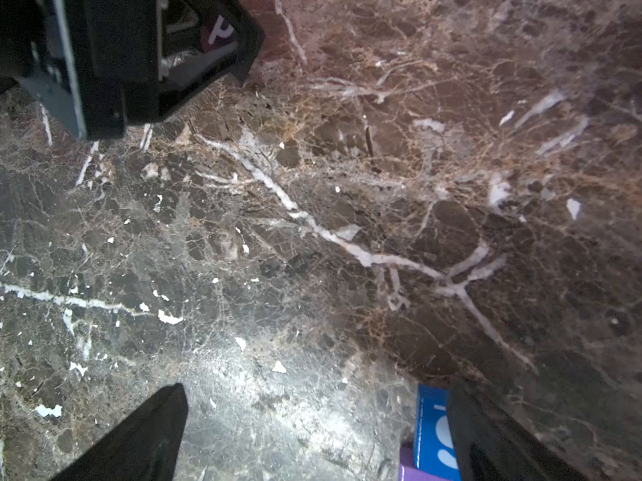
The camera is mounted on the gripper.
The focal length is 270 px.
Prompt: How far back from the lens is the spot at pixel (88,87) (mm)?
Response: ~75mm

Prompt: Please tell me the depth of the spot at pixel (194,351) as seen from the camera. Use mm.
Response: ~172mm

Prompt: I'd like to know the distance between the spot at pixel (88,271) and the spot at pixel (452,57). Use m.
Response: ~0.286m

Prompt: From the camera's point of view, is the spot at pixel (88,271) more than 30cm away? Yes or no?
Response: no

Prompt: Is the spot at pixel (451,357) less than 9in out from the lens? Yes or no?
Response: yes

